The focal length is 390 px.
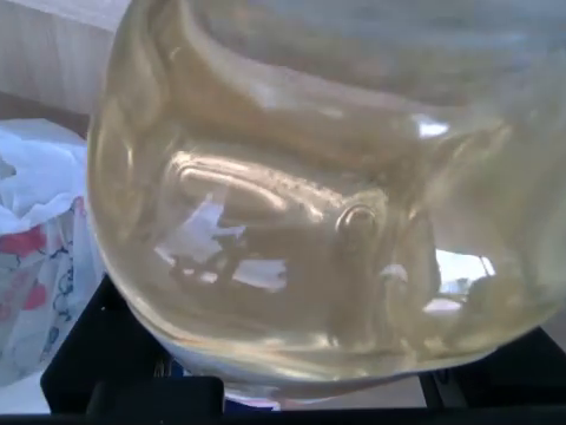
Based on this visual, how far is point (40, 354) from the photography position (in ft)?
0.997

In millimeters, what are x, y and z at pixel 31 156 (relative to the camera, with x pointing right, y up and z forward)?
(-216, 48, 308)

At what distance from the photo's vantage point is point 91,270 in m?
0.333

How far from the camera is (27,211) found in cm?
34.3

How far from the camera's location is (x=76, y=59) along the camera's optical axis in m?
0.403

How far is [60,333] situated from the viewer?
319 millimetres

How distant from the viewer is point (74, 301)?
330 millimetres

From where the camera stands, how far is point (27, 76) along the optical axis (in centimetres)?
42.5

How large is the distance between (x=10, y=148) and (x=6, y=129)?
0.67 inches

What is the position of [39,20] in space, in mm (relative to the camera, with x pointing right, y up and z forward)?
(-254, 201, 372)

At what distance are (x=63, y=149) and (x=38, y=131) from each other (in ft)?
0.089

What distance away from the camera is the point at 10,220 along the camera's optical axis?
1.112 ft

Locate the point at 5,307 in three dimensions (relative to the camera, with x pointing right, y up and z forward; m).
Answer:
(-0.251, -0.086, 0.321)

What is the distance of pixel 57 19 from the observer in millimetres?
370
